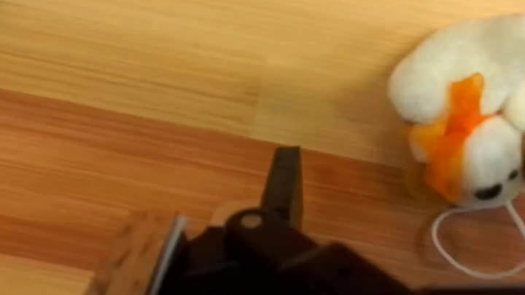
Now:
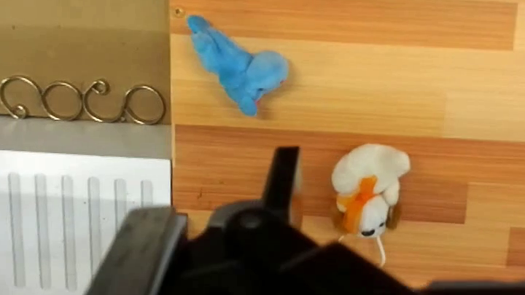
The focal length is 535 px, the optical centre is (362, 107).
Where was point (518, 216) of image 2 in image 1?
out of view
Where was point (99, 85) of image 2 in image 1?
out of view
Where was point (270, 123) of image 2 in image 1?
out of view
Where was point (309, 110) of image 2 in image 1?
[4, 50]
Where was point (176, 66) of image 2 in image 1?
out of view
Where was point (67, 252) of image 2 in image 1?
out of view
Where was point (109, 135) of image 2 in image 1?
out of view
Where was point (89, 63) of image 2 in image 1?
out of view
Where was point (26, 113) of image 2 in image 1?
out of view
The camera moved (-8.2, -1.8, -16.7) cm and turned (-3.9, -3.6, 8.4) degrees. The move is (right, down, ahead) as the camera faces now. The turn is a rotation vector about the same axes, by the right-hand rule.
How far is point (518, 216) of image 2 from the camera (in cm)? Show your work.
In image 1: out of view, so can't triangulate
Depth by eye ~ 37.7 cm
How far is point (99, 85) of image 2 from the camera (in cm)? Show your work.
In image 1: out of view, so can't triangulate
Depth by eye ~ 45.8 cm
